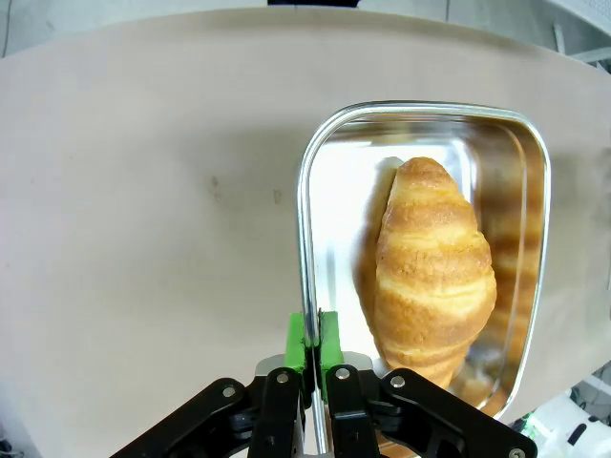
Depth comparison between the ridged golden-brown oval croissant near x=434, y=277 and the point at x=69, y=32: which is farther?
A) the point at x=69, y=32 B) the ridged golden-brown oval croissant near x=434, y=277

A

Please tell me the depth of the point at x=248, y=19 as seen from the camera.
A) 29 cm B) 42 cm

A

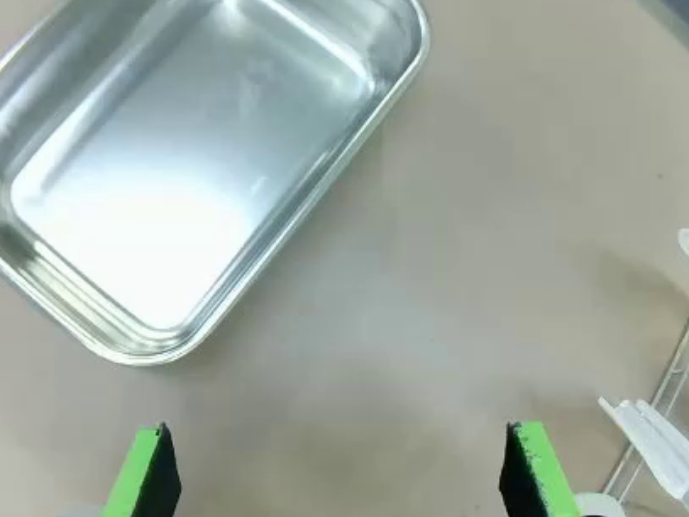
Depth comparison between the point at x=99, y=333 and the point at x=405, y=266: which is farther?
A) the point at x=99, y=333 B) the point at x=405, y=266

B

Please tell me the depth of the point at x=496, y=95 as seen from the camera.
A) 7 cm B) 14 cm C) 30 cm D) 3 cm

C

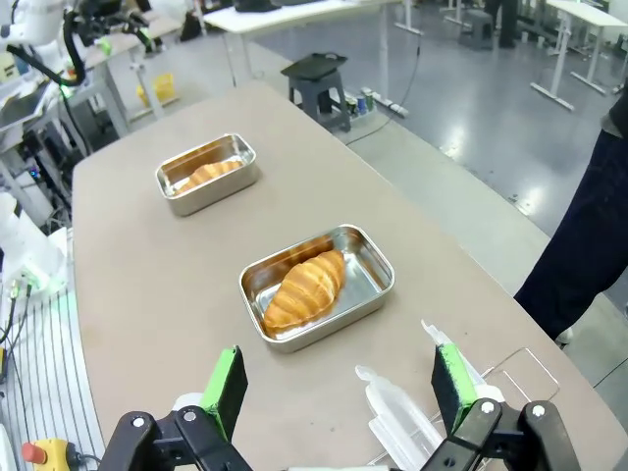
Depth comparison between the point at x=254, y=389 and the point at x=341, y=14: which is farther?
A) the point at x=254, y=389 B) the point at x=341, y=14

B

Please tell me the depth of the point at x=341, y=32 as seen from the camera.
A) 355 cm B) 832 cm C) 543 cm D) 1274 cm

A

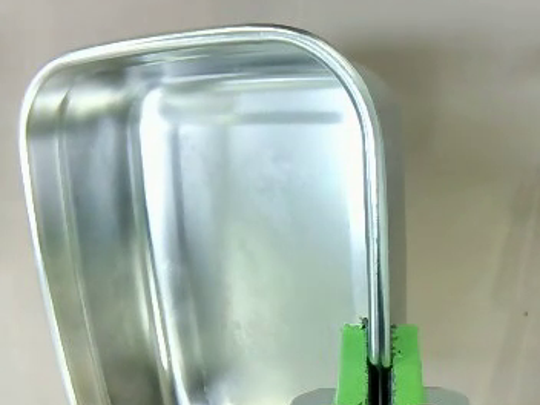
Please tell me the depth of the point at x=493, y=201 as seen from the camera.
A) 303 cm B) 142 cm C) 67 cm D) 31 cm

D

